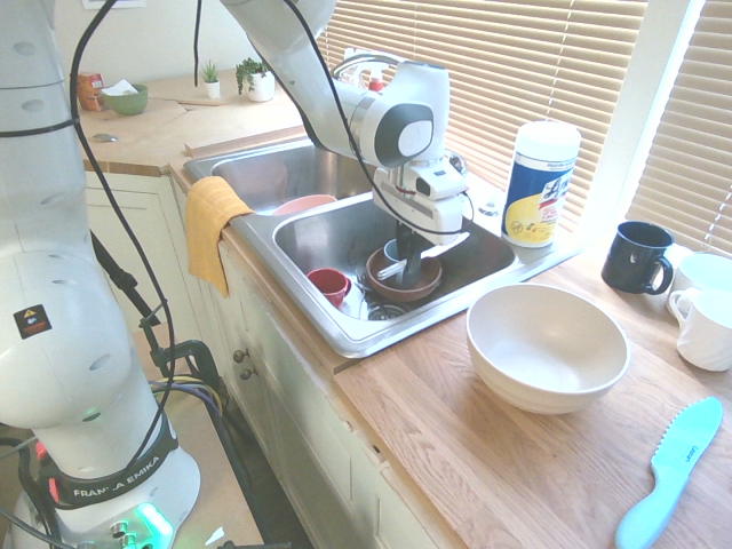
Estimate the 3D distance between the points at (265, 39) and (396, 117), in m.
0.192
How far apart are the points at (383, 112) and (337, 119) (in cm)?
7.2
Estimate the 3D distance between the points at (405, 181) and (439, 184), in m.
0.055
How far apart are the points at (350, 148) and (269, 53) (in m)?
0.169
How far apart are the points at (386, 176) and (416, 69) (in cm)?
20.1
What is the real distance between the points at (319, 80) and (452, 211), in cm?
26.4
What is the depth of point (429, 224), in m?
0.706
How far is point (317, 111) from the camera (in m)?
0.626
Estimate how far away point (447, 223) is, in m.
0.681
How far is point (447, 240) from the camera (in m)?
0.697
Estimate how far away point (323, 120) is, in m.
0.628
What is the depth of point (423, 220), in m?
0.715
